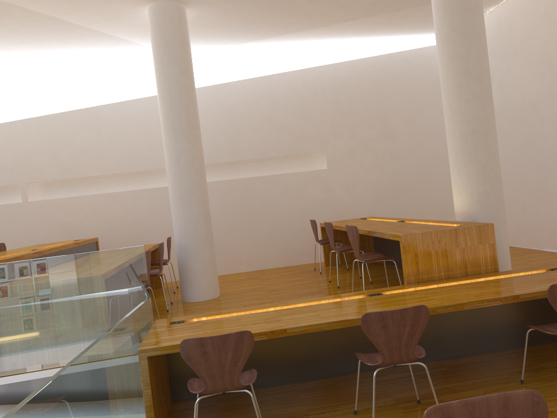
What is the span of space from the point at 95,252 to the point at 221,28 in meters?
3.85

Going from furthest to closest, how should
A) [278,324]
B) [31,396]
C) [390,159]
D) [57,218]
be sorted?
[390,159] → [57,218] → [278,324] → [31,396]

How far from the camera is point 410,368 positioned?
303 centimetres

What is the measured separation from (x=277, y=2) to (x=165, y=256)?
378 cm

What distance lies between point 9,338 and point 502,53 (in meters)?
6.39

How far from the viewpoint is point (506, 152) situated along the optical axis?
262 inches

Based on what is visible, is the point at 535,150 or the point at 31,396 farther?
the point at 535,150

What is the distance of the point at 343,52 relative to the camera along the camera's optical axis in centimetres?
759

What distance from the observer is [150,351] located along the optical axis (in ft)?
9.23

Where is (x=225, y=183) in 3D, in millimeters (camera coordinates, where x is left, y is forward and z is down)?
(783, 7268, -373)

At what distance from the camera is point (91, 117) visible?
7.05 metres

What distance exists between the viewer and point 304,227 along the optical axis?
740cm

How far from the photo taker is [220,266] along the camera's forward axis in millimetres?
7262

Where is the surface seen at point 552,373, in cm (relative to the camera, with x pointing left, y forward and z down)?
(-182, 328, 109)

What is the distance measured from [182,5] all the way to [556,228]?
16.4 ft

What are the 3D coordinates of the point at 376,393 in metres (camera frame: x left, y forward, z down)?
(-0.65, 3.30, 1.23)

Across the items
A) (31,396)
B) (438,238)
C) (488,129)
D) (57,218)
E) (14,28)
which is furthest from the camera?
(57,218)

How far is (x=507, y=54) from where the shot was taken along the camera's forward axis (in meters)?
6.38

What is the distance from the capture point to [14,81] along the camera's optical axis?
7.05 meters

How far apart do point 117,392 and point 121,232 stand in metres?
4.76

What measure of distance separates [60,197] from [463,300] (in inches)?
238

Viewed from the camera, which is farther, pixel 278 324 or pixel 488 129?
pixel 488 129

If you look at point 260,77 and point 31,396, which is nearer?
point 31,396
